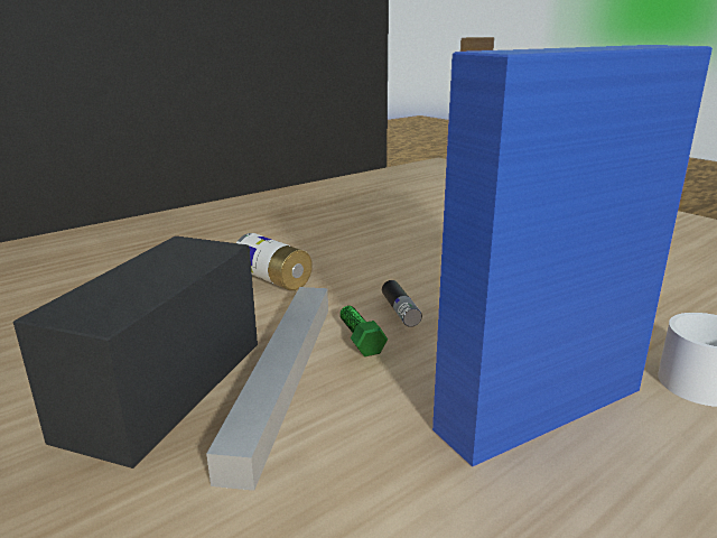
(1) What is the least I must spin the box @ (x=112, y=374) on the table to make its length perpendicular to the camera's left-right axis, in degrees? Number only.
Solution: 20
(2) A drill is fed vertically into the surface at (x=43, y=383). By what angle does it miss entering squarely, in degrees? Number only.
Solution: 90
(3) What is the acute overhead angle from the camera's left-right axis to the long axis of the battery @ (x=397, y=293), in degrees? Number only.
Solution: 75
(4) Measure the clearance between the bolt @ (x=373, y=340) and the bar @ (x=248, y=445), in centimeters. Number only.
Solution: 1.2
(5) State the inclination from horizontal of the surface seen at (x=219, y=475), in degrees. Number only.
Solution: 90
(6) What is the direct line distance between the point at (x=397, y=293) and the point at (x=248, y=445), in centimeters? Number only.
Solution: 18.7
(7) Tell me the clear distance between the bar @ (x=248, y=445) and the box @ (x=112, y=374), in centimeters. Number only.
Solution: 1.6
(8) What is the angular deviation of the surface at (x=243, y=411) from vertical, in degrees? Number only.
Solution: 90
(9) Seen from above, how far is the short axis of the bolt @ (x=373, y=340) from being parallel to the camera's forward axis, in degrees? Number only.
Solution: 68
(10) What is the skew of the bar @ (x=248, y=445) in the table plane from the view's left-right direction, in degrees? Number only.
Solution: 82
